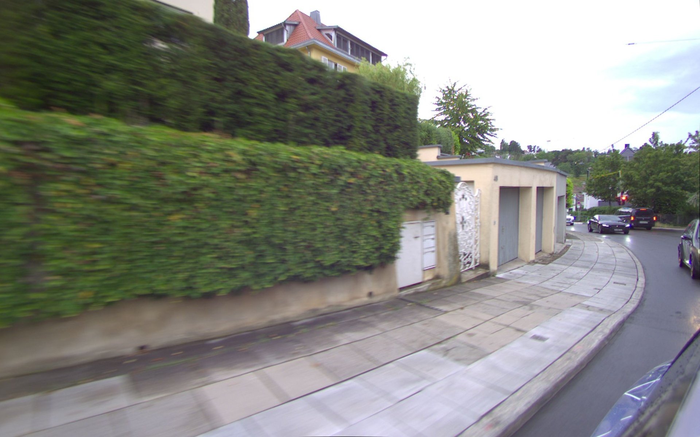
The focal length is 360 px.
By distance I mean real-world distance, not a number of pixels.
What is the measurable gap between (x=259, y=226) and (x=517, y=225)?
8.66 meters

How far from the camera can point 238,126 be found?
450 centimetres

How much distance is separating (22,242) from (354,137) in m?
4.29

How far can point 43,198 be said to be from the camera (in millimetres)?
2807

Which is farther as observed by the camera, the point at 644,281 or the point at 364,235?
the point at 644,281

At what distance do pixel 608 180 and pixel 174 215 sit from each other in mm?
51339

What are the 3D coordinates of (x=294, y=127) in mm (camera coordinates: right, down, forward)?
(-725, -1195, 5162)

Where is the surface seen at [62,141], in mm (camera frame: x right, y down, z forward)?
(-2210, -545, 2832)

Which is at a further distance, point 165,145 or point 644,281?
point 644,281

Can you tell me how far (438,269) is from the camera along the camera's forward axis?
664 centimetres

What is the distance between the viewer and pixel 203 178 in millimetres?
3468

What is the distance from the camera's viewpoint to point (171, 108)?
406cm

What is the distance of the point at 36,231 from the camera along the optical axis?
2.82m

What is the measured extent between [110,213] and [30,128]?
81cm

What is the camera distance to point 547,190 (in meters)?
12.6

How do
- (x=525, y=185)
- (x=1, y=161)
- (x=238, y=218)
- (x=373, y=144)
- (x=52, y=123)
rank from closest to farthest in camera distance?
(x=1, y=161) → (x=52, y=123) → (x=238, y=218) → (x=373, y=144) → (x=525, y=185)

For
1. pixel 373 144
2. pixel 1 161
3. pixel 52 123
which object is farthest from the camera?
pixel 373 144

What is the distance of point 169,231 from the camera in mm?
3331

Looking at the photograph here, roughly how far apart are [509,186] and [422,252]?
483 centimetres

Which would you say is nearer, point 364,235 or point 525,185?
point 364,235

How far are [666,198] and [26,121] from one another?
55.9 metres

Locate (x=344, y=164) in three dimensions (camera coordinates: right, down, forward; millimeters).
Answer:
(-6, -603, 4587)

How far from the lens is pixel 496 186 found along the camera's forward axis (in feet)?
26.4
